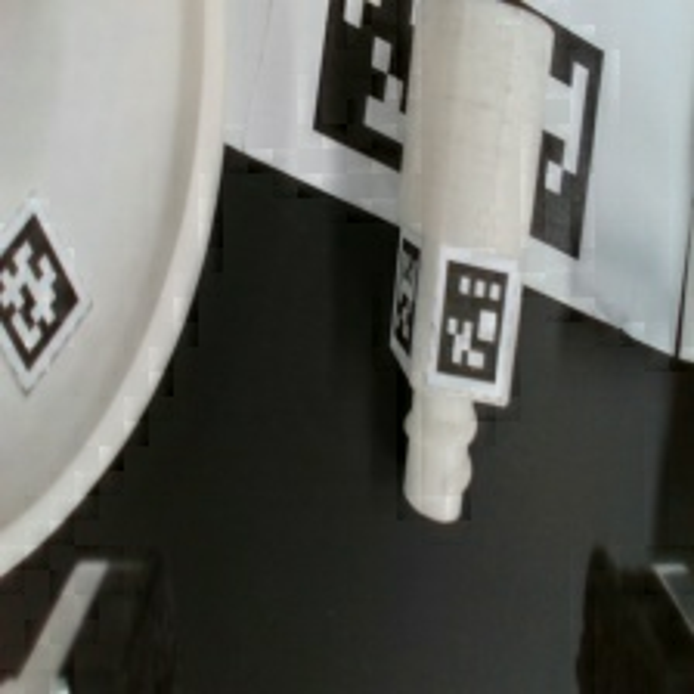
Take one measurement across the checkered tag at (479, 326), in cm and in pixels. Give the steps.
Actual size ≈ 2.5 cm
Edges: (436, 321), (516, 331)
Size in pixels = √((516 - 436)² + (331 - 321)²) = 81 px
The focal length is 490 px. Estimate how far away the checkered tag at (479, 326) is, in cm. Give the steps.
Distance from the camera = focal length · actual size / size in pixels = 490 · 2.5 / 81 = 15.1 cm
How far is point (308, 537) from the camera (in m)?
0.18
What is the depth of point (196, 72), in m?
0.16
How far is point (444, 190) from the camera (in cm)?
14.7
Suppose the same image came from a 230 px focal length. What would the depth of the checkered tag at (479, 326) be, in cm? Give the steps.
Distance from the camera = focal length · actual size / size in pixels = 230 · 2.5 / 81 = 7.1 cm
